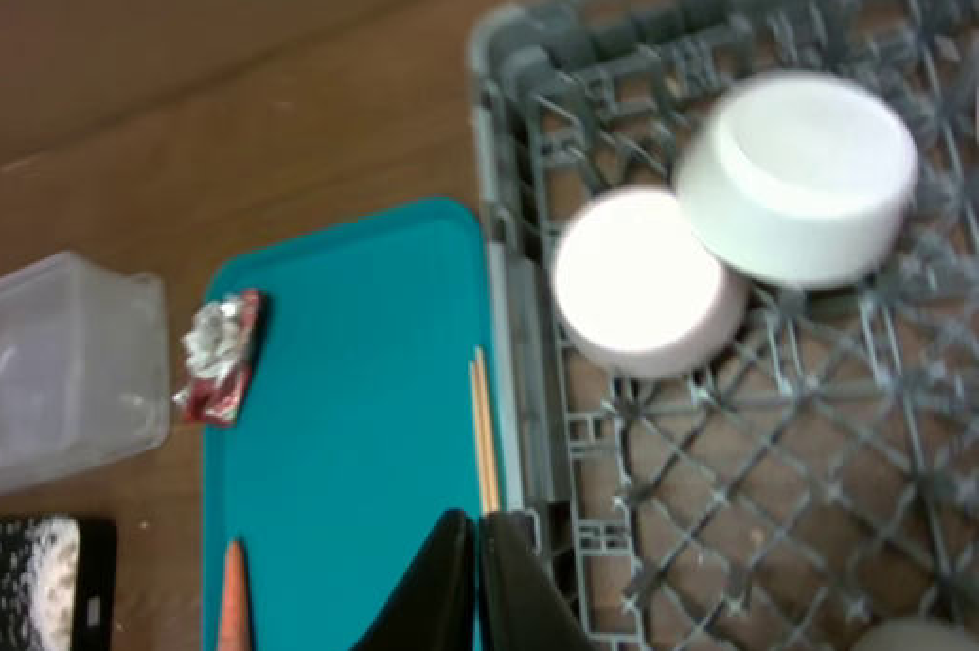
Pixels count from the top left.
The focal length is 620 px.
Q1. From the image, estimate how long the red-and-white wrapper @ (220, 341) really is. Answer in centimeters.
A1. I make the red-and-white wrapper @ (220, 341) about 11.6 cm.

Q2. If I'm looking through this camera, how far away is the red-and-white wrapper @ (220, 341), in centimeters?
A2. Estimated at 56.1 cm.

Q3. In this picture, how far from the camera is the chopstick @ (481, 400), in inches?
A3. Close to 18.6 in.

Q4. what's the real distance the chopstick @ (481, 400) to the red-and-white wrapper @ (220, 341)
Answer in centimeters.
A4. Looks like 25.8 cm.

